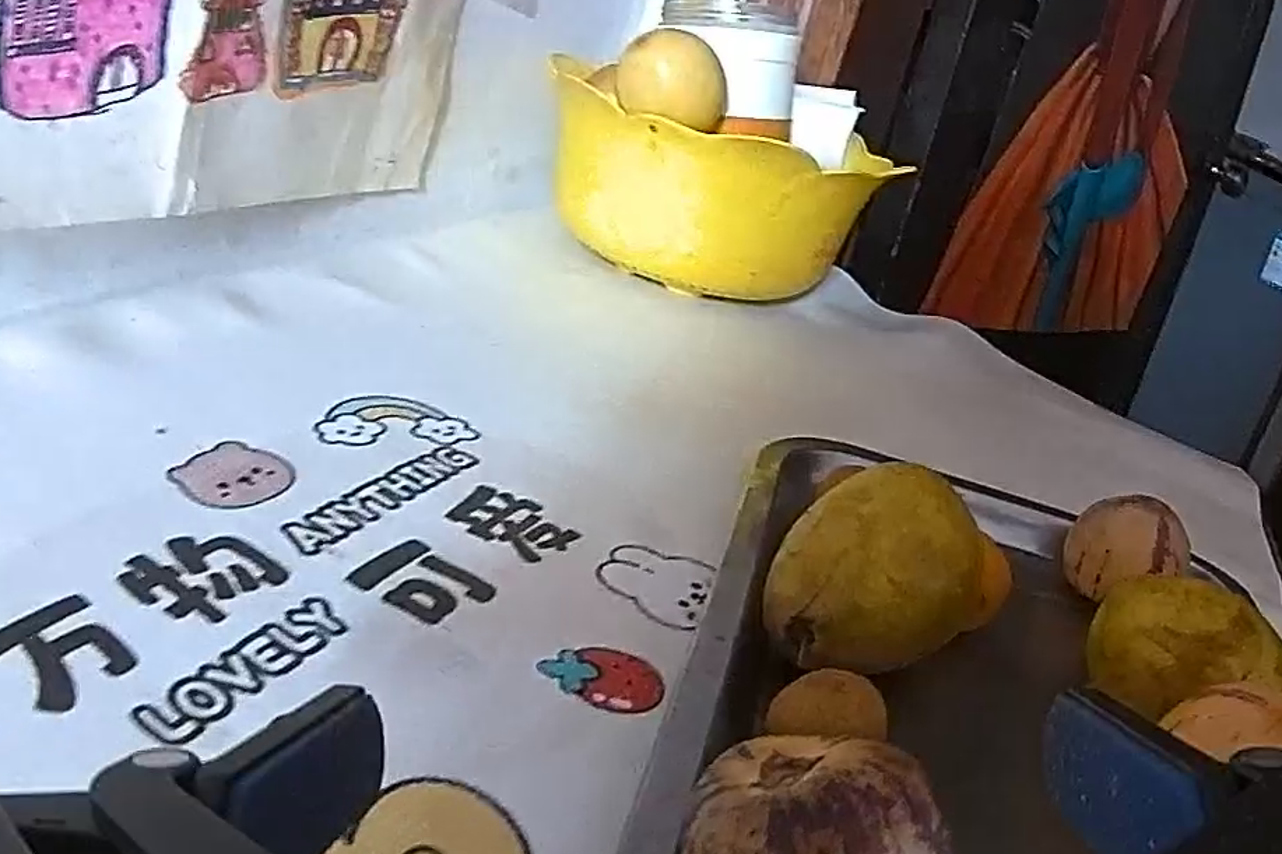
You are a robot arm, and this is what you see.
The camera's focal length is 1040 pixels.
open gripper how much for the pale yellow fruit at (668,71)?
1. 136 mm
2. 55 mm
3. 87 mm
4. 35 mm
2

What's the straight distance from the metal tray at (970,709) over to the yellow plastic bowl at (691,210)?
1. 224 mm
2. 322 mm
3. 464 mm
2

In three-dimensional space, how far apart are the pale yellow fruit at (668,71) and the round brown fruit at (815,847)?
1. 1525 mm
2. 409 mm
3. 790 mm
2

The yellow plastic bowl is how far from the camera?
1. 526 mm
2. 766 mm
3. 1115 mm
1

